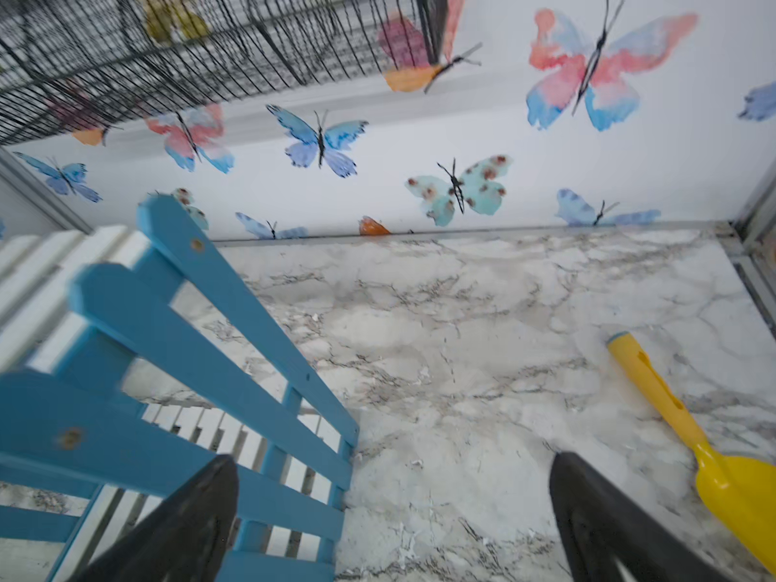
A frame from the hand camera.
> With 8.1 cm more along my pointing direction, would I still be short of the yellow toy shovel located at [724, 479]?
Yes
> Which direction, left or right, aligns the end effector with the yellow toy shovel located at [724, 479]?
The yellow toy shovel located at [724, 479]? right.
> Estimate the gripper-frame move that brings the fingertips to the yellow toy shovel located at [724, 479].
It's 27.1 cm to the right, 15.7 cm down and 11.0 cm forward.
